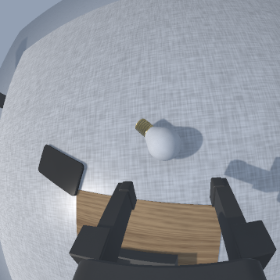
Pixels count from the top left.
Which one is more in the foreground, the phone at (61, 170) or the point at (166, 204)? The point at (166, 204)
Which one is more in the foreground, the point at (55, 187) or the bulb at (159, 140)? The bulb at (159, 140)
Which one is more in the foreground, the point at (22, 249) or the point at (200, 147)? The point at (200, 147)
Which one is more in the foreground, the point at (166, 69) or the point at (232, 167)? The point at (232, 167)
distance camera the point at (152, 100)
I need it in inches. 13.3 in
